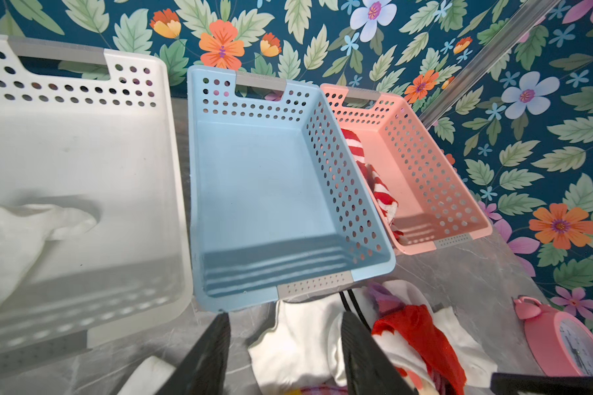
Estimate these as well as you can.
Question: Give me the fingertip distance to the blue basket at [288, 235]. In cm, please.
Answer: 21.9

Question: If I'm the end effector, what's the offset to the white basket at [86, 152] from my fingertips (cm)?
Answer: 25.2 to the left, 1.2 up and 20.6 forward

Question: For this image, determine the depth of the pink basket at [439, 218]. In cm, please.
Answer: 40.5

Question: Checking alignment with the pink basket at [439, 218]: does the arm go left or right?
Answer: right

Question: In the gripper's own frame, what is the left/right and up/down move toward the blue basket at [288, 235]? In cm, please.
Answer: 0.2 to the left and 9.8 down

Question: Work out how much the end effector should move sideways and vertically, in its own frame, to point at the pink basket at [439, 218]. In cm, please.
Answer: 27.6 to the right and 12.6 down

